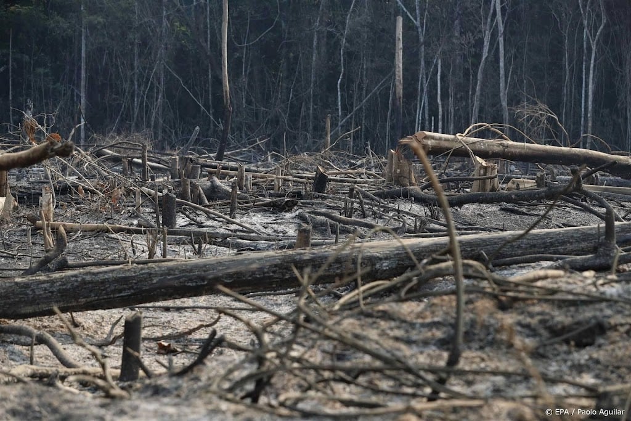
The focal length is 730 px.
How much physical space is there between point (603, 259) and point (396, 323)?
204 cm

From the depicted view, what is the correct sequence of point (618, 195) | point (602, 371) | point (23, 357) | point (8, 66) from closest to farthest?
point (602, 371) < point (23, 357) < point (618, 195) < point (8, 66)

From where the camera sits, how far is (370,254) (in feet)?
13.3

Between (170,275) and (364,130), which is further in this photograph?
(364,130)

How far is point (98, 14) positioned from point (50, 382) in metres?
27.8

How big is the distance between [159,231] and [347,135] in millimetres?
20394

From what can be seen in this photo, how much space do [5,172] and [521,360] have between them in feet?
23.7

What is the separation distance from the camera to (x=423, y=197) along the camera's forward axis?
878 centimetres

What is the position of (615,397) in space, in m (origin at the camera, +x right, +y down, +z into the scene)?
(0.77, 0.48, 1.89)

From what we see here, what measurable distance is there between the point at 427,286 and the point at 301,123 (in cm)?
2454

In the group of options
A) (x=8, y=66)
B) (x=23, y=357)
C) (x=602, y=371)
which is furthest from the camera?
(x=8, y=66)

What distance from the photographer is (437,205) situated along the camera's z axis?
8281mm

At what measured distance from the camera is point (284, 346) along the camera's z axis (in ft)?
8.32

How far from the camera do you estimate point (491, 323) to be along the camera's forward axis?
235 cm

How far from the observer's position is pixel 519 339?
89.6 inches

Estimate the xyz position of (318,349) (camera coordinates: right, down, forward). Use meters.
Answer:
(0.01, 0.44, 2.32)

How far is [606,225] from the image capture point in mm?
4086

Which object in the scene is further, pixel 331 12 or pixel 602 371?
pixel 331 12

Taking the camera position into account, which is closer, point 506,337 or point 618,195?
point 506,337

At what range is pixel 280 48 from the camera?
99.3ft

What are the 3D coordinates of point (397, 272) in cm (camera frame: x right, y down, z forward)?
(46, 35, 409)

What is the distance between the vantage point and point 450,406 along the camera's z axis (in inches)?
72.2

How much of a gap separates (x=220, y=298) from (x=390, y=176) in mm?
5735
